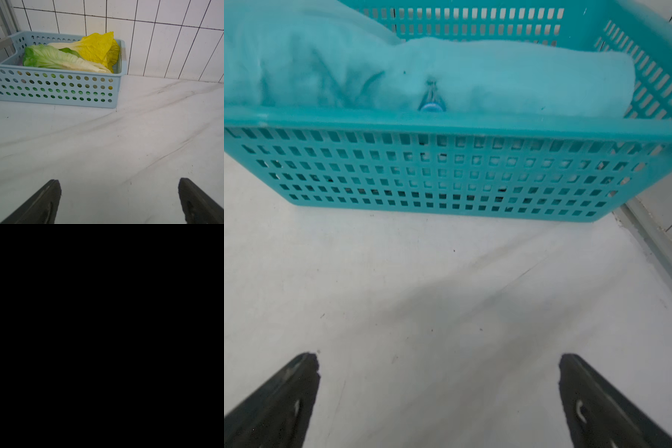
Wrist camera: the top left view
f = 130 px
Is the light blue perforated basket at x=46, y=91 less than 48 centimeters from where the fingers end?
yep

